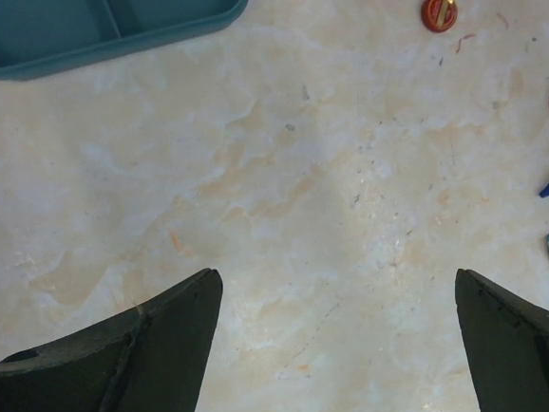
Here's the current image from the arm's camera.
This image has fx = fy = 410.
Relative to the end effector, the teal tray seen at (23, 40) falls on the left.
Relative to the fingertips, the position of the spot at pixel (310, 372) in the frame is lower.
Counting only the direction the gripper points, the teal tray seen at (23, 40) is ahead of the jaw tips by 143 millimeters.
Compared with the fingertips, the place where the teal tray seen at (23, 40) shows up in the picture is higher.
